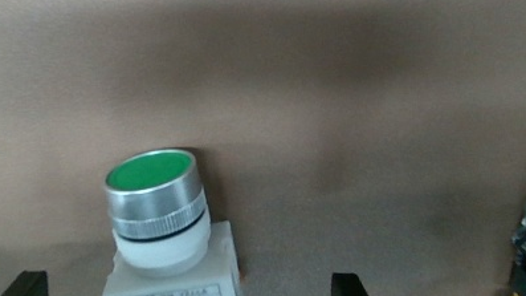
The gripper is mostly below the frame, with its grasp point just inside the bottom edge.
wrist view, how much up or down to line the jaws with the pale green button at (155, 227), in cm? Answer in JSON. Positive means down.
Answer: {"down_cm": -2.7}
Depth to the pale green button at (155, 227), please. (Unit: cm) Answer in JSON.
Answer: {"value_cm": 14.2}
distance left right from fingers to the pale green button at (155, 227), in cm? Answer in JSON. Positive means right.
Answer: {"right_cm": -0.8}
